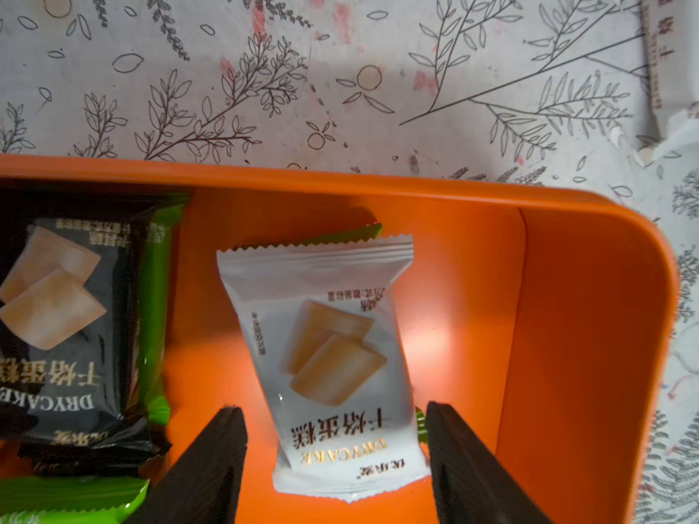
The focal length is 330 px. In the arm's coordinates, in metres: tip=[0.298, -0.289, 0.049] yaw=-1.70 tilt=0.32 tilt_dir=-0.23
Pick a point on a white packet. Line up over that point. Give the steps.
White packet: at (309, 296)
Where the gripper would land: (327, 403)
Error right in the picture ≈ -0.005 m
Error up in the picture ≈ 0.032 m
Picture right, in the arm's axes = (cos(yaw), sin(yaw)) = (cos(-1.70), sin(-1.70)) = (-0.129, -0.992)
Picture up, in the arm's axes = (-sin(yaw), cos(yaw)) = (0.992, -0.129)
Move = error right · picture right + error up · picture up = -0.005 · (-0.129, -0.992) + 0.032 · (0.992, -0.129) = (0.032, 0.001) m
Target = tip + move = (0.298, -0.289) + (0.032, 0.001) = (0.330, -0.288) m
Length of the move = √(0.032² + 0.001²) = 0.032 m
Lined up to begin with (within 0.02 m)? 0.032 ≥ 0.02, so no
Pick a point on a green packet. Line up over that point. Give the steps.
Green packet: at (16, 501)
Where the gripper would land: (327, 403)
Error right in the picture ≈ -0.097 m
Error up in the picture ≈ -0.030 m
Picture right, in the arm's axes = (cos(yaw), sin(yaw)) = (cos(-1.70), sin(-1.70)) = (-0.129, -0.992)
Picture up, in the arm's axes = (-sin(yaw), cos(yaw)) = (0.992, -0.129)
Move = error right · picture right + error up · picture up = -0.097 · (-0.129, -0.992) + (-0.030) · (0.992, -0.129) = (-0.017, 0.100) m
Target = tip + move = (0.298, -0.289) + (-0.017, 0.100) = (0.281, -0.189) m
Length of the move = √((-0.017)² + 0.100²) = 0.101 m
Lined up to begin with (within 0.02 m)? 0.101 ≥ 0.02, so no
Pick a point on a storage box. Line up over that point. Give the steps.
Storage box: at (536, 292)
Where the gripper would land: (327, 403)
Error right in the picture ≈ 0.076 m
Error up in the picture ≈ 0.026 m
Picture right, in the arm's axes = (cos(yaw), sin(yaw)) = (cos(-1.70), sin(-1.70)) = (-0.129, -0.992)
Picture up, in the arm's axes = (-sin(yaw), cos(yaw)) = (0.992, -0.129)
Move = error right · picture right + error up · picture up = 0.076 · (-0.129, -0.992) + 0.026 · (0.992, -0.129) = (0.016, -0.079) m
Target = tip + move = (0.298, -0.289) + (0.016, -0.079) = (0.314, -0.368) m
Length of the move = √(0.016² + (-0.079)²) = 0.081 m
Lined up to begin with (within 0.02 m)? 0.081 ≥ 0.02, so no
